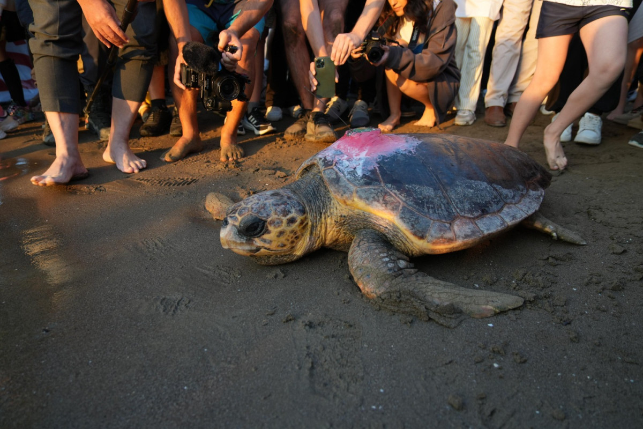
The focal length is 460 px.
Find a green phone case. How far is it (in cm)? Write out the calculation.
Location: (324, 77)
Edges: (323, 57), (326, 97)
Span in pixels = sqrt((326 - 323)^2 + (97 - 57)^2) = 40 px
Real span ≈ 14.7 cm
Depth = focal length * real span / span in pixels = 460 * 14.7 / 40 = 169.1 cm
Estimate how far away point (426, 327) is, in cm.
91.5
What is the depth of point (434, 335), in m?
0.897
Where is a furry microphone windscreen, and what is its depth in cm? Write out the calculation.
Location: (201, 58)
Edges: (183, 47), (218, 67)
Span in pixels = sqrt((218 - 183)^2 + (67 - 47)^2) = 40 px
Real span ≈ 12.2 cm
Depth = focal length * real span / span in pixels = 460 * 12.2 / 40 = 140.3 cm
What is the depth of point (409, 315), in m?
0.939
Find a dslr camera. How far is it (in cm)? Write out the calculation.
Location: (216, 86)
Edges: (180, 78), (245, 93)
Span in pixels = sqrt((245 - 180)^2 + (93 - 78)^2) = 67 px
Real span ≈ 21.1 cm
Depth = focal length * real span / span in pixels = 460 * 21.1 / 67 = 144.9 cm
